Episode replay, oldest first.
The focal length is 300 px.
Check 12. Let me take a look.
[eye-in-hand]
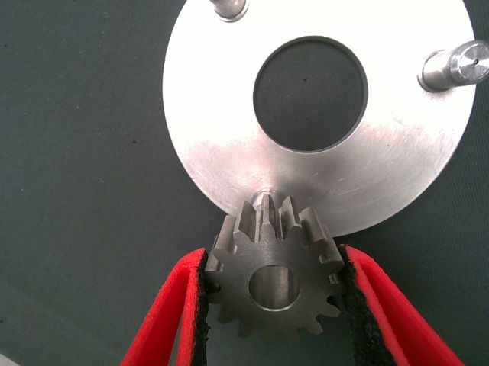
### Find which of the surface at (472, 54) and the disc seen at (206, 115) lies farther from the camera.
Looks like the disc seen at (206, 115).

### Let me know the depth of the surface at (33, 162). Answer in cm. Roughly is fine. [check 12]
About 16 cm from the camera.

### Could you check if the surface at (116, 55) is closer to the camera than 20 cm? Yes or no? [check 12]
yes

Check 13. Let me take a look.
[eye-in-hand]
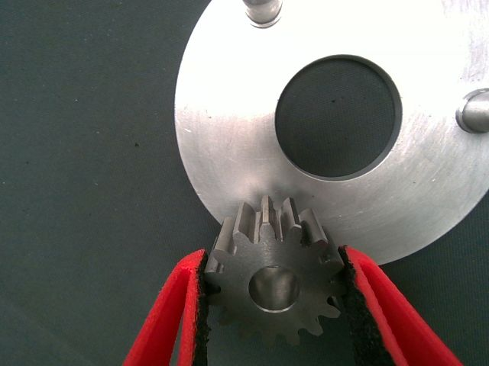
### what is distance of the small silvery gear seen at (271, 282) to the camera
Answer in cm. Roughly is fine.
The small silvery gear seen at (271, 282) sits about 9 cm away.

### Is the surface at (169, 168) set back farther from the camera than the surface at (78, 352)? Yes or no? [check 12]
no

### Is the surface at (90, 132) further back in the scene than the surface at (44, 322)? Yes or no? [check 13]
no

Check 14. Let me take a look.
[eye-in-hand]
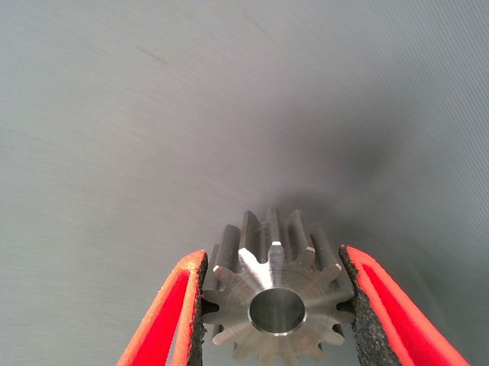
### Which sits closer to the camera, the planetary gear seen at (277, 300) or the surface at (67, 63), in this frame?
Going with the planetary gear seen at (277, 300).

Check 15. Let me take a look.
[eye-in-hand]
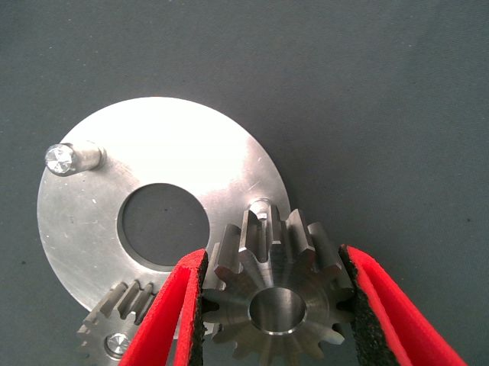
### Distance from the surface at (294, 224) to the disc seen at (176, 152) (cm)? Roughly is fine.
That's roughly 8 cm.

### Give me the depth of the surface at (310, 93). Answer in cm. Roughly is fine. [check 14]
I'd estimate 12 cm.

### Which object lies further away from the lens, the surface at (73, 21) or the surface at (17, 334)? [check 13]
The surface at (17, 334), by depth.

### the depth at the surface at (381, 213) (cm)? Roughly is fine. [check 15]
It's 16 cm away.

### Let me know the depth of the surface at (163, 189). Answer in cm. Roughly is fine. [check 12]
I'd say 16 cm.

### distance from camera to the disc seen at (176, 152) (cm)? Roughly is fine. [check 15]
Looks like 15 cm.

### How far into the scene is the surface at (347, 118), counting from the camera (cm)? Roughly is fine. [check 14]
The surface at (347, 118) sits about 12 cm away.

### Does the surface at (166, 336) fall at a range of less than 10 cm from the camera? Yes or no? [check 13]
yes

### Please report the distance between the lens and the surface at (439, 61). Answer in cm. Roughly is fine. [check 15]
I'd estimate 14 cm.

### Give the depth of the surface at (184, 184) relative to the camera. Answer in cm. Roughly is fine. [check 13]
14 cm or so.

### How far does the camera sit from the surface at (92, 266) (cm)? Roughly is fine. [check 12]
Looks like 18 cm.

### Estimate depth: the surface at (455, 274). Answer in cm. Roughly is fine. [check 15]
17 cm from the camera.

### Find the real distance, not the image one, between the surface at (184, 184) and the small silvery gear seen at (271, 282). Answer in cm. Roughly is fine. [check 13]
They're about 7 cm apart.

